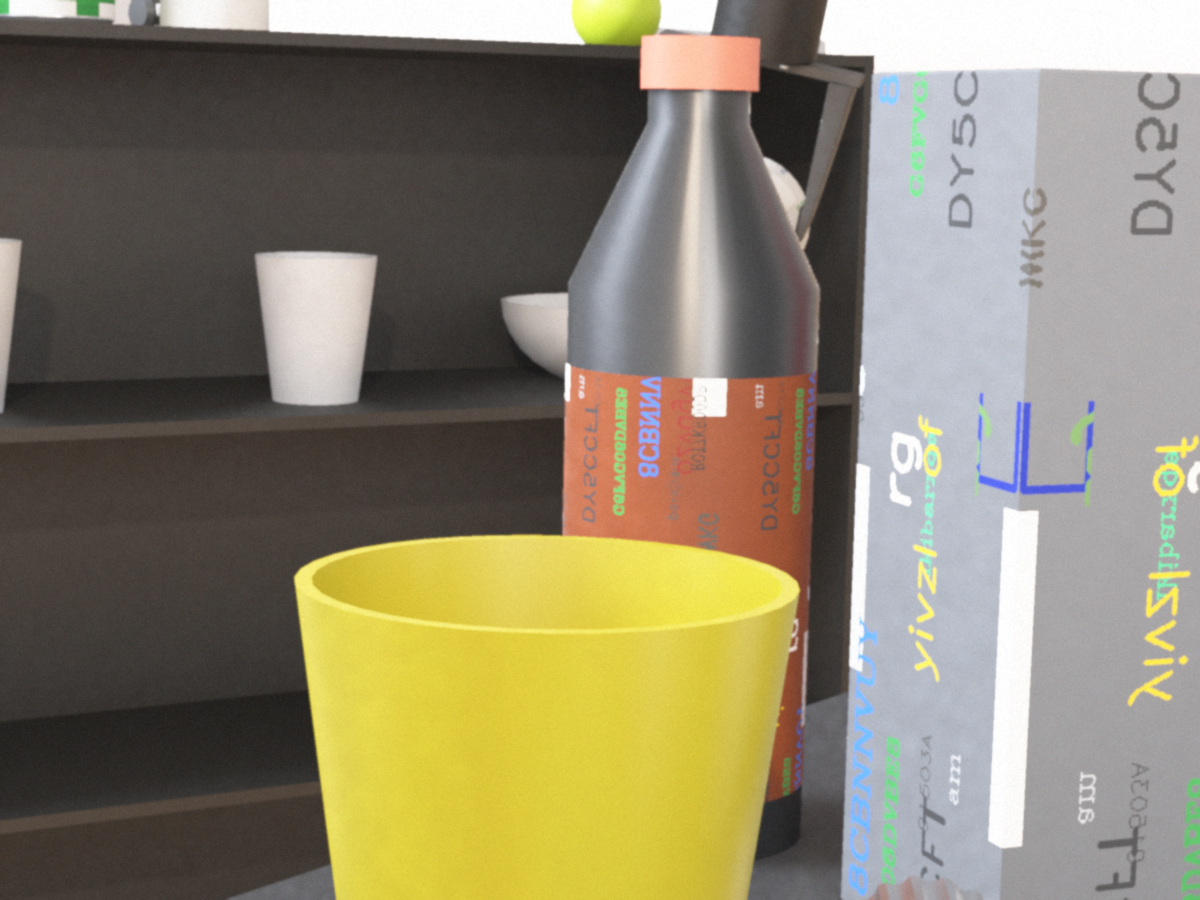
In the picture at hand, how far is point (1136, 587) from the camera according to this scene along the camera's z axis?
503 mm

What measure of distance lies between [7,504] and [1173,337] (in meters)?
1.059

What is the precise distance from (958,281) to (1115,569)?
7.0 centimetres

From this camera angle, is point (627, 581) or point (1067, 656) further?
point (1067, 656)

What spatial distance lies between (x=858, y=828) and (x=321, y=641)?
0.657 ft

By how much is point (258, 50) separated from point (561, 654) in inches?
42.03

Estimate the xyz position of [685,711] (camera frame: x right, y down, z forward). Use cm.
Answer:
(1.4, 4.4, 39.2)

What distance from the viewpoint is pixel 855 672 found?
22.10 inches

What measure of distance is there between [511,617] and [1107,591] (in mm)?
130

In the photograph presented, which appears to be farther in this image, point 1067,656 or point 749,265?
point 749,265

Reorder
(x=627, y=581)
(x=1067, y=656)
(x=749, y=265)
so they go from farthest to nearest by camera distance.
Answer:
1. (x=749, y=265)
2. (x=1067, y=656)
3. (x=627, y=581)

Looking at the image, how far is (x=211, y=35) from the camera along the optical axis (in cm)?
125.1

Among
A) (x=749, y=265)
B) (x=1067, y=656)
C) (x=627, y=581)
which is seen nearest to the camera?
(x=627, y=581)

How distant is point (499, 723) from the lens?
15.19 inches

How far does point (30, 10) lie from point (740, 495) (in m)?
0.786

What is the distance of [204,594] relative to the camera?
150.8cm

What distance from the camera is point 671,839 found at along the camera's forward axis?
1.306 ft

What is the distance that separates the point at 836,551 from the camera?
1.508m

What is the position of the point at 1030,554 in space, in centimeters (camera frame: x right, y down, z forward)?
(9.0, 2.2, 49.2)

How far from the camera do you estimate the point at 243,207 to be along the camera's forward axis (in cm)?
148.7

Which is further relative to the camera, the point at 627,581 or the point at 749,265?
the point at 749,265

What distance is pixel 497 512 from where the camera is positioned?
1.604m

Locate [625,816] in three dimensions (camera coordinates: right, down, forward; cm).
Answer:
(0.4, 6.1, 39.3)
